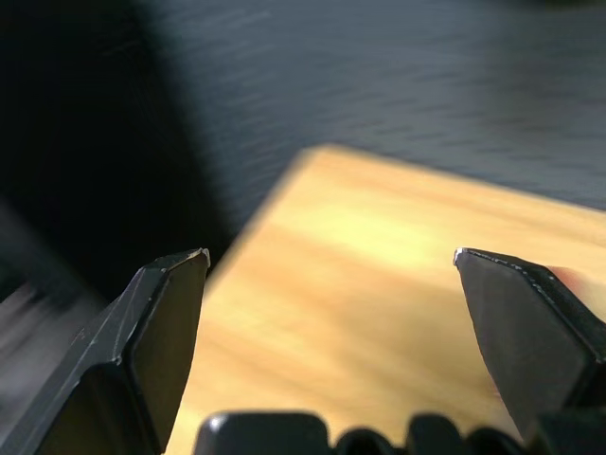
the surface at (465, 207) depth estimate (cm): 27.9
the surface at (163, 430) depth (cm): 7.1
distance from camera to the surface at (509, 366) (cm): 8.0
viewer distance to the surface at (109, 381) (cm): 6.0
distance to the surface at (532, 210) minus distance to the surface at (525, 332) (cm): 19.4
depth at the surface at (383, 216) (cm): 28.4
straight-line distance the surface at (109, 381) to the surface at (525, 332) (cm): 7.8
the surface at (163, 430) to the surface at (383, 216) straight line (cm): 23.7
